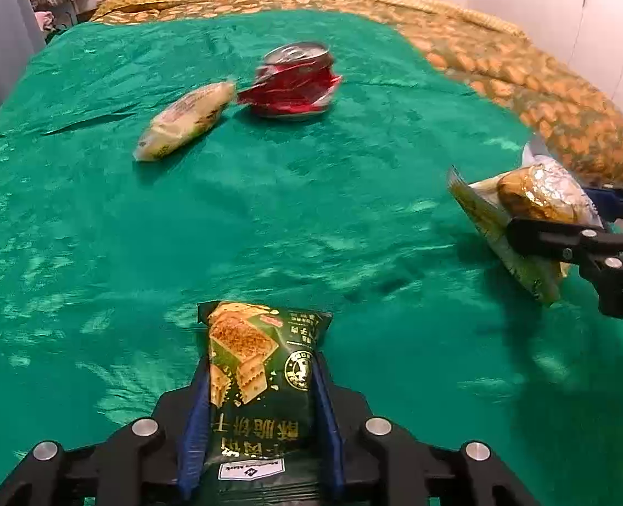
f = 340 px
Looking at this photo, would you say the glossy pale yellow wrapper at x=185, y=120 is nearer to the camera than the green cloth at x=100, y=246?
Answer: no
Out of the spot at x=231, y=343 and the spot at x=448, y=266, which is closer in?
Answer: the spot at x=231, y=343
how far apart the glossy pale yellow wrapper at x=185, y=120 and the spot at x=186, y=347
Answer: 6.2in
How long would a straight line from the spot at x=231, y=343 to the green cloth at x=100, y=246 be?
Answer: 4.2in
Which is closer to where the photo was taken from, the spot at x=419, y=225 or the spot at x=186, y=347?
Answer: the spot at x=186, y=347
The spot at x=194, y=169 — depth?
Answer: 8.0in
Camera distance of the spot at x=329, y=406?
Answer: 3.4in
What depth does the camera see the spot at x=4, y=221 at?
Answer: 6.4in
